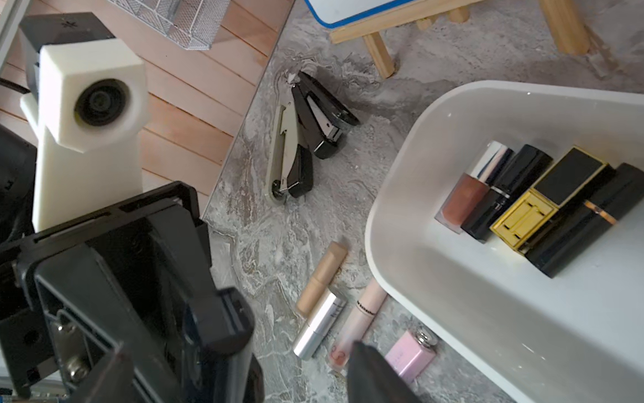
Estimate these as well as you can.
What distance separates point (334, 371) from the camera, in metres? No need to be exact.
about 0.40 m
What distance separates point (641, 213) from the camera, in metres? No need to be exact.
about 0.28 m
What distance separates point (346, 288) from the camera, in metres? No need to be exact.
about 0.42 m
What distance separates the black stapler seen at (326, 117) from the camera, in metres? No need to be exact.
about 0.49 m
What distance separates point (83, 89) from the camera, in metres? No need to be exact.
about 0.11 m
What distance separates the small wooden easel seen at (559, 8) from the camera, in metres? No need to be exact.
about 0.30 m
